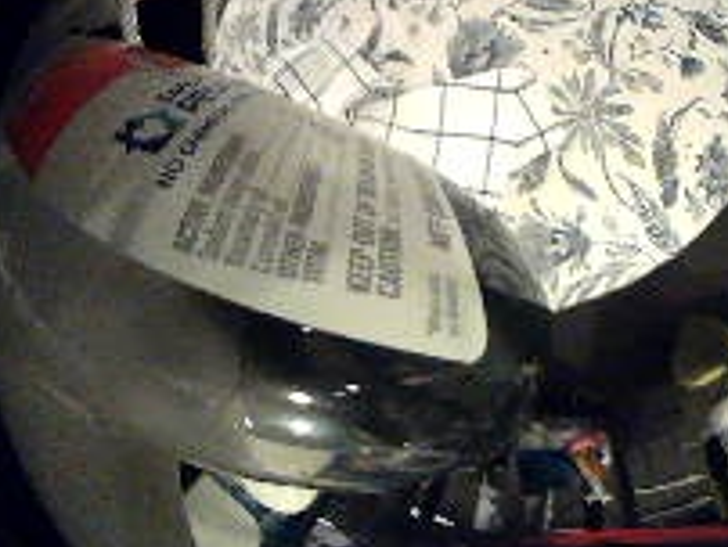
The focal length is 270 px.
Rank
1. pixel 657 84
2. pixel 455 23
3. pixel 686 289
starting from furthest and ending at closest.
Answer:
pixel 686 289 > pixel 455 23 > pixel 657 84

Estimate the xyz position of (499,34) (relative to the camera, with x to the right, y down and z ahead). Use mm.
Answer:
(123, -269, 207)

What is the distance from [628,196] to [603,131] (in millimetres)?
79

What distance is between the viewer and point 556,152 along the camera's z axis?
218 mm

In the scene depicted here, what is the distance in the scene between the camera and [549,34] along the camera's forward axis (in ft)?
0.579

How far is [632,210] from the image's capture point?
187 millimetres

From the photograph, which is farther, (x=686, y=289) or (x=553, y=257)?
(x=686, y=289)

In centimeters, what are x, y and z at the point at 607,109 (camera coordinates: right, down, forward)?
(23.5, -17.6, 17.1)

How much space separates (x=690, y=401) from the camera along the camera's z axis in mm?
688

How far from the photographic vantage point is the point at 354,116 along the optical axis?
27.3 centimetres

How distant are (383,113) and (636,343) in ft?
4.769

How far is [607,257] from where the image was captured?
21.9 centimetres

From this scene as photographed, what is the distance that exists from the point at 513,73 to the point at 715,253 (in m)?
1.312

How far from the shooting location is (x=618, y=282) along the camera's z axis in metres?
0.219

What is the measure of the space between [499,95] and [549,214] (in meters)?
0.143

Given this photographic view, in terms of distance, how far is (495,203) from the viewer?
0.890ft

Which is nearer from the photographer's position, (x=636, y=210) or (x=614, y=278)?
(x=636, y=210)

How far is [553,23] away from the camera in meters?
0.169

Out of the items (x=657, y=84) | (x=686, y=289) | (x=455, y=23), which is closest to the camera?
(x=657, y=84)

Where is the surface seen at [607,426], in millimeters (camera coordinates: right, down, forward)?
(954, 705, 741)

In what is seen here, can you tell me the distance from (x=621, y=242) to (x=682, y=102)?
0.613 feet

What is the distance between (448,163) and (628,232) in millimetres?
221
